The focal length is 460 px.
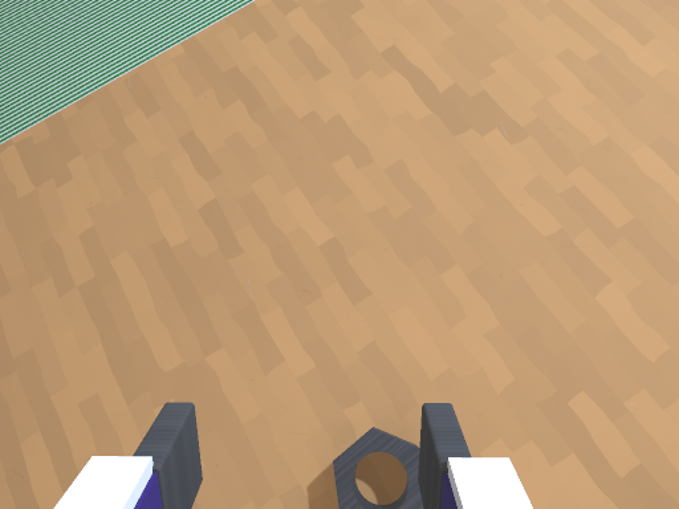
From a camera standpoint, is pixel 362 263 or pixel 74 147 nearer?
pixel 362 263

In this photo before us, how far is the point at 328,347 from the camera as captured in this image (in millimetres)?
241

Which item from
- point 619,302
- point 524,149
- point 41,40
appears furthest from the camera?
point 41,40

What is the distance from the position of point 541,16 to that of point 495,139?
0.095 meters

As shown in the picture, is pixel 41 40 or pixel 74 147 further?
pixel 41 40

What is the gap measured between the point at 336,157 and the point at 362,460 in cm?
16.6

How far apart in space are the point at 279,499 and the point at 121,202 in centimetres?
19.1

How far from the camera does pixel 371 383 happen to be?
23.3cm

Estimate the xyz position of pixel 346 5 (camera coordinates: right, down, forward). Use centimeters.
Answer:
(0.5, -16.8, 31.2)

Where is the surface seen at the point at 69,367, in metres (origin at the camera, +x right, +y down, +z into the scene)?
(-0.146, 0.062, 0.251)

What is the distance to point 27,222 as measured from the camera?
0.931ft

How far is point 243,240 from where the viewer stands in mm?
265

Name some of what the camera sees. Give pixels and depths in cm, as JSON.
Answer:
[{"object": "nut", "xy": [370, 446], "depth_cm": 20.5}]

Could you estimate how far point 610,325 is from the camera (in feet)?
0.754

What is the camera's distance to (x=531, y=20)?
293mm

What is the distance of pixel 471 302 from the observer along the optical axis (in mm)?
241

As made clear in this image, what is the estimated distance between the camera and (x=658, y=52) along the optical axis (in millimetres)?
277

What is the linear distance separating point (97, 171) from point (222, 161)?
0.080 meters
